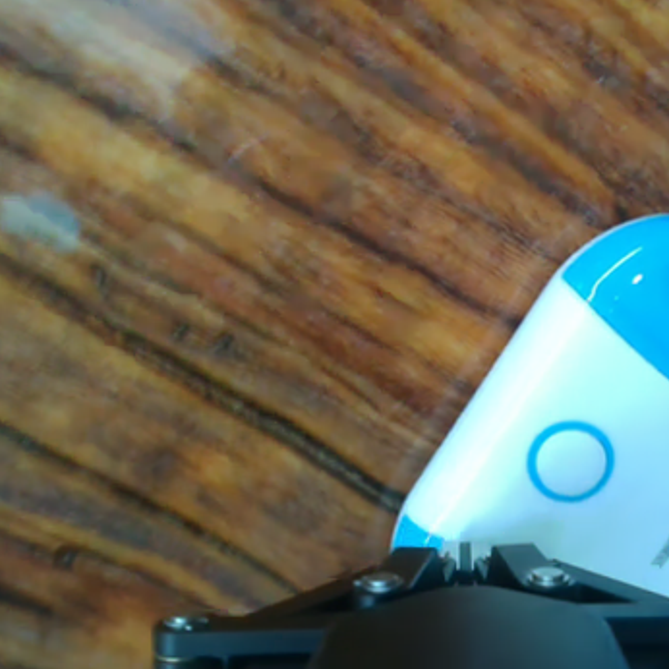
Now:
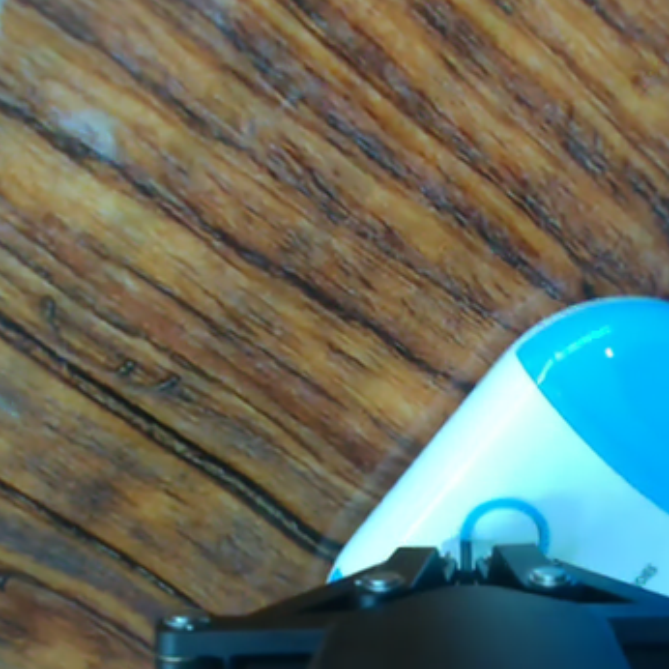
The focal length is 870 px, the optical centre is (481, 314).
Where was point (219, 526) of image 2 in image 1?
[283, 485]
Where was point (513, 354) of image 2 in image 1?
[559, 279]
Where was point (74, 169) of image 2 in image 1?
[113, 131]
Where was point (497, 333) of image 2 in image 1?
[540, 263]
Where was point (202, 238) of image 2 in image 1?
[243, 191]
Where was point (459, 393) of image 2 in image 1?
[507, 328]
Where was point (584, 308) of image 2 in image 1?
[624, 227]
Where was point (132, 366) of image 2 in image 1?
[185, 329]
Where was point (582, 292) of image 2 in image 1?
[617, 216]
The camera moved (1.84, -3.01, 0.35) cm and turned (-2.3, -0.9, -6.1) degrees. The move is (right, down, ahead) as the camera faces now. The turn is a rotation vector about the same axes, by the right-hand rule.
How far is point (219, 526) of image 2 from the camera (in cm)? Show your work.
In image 1: (283, 485)
Lens distortion: small
Corrected for the turn = (283, 485) rotated by (2.3, 0.9, 6.1) degrees = (284, 428)
Shift in y = 428 - 526 = -98 px
Pixels from centre = 428 - 314 = 114 px
Depth = (focal length × move down - pixels from centre × move ahead) / shift = (870 × (-3.01) - 114 × 0.35) / (-98) = (-2618.7 - 39.9) / (-98) = -2658.6 / (-98) = 27.1 cm
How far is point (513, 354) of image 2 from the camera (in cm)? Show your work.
In image 1: (559, 279)
Lens distortion: small
Corrected for the turn = (559, 279) rotated by (2.3, 0.9, 6.1) degrees = (578, 253)
Shift in y = 253 - 354 = -101 px
Pixels from centre = 253 - 314 = -61 px
Depth = (focal length × move down - pixels from centre × move ahead) / shift = (870 × (-3.01) - (-61) × 0.35) / (-101) = (-2618.7 - (-21.35)) / (-101) = -2597.35 / (-101) = 25.7 cm
